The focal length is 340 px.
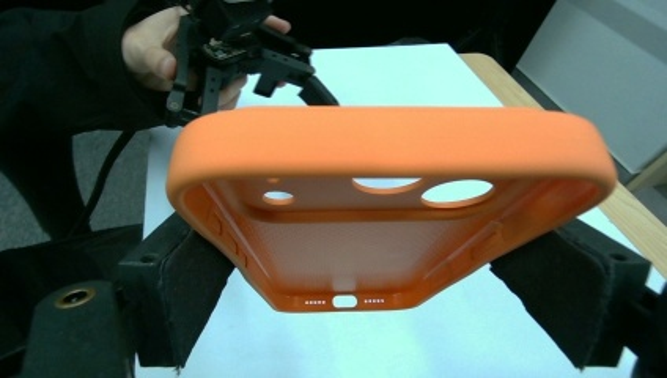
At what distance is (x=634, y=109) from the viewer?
1.231m

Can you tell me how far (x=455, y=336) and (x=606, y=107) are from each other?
4.839ft

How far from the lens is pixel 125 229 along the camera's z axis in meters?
0.470

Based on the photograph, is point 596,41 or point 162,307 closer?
point 162,307

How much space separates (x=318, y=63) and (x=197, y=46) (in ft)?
1.032

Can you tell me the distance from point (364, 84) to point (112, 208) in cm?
95.3

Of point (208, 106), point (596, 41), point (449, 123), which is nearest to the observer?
point (449, 123)

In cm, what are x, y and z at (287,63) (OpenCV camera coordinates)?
(-3.8, -10.4, 28.5)

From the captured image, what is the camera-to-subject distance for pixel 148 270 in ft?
0.206

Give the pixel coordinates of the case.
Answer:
(384, 205)

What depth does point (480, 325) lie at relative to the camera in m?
0.300

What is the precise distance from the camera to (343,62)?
1.807ft

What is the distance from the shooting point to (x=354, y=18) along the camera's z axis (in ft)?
3.809

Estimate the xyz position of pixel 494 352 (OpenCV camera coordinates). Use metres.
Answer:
(0.137, 0.138, 0.287)

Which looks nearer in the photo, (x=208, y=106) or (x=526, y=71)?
(x=208, y=106)

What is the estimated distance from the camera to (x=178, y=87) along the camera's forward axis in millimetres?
241

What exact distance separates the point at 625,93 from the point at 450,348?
1455mm

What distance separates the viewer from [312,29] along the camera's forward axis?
3.728 ft
